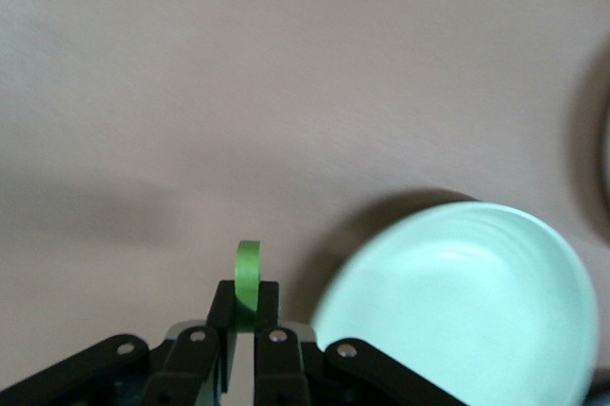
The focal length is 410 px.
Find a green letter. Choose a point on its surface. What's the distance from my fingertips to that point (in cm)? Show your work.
Where the fingertips would meet: pixel (248, 317), depth ≈ 16.4 cm
Green letter: pixel (247, 283), depth ≈ 14.0 cm
Forward = object depth - fingertip depth = 14.0 - 16.4 = -2.4 cm
Right of the fingertips ≈ 0.1 cm
Down from the fingertips ≈ -2.1 cm
Distance = √(forward² + right² + down²) = √((-2.4)² + 0.1² + (-2.1)²) = 3.2 cm
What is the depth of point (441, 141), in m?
0.253
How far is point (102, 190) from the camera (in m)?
0.222
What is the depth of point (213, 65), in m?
0.225
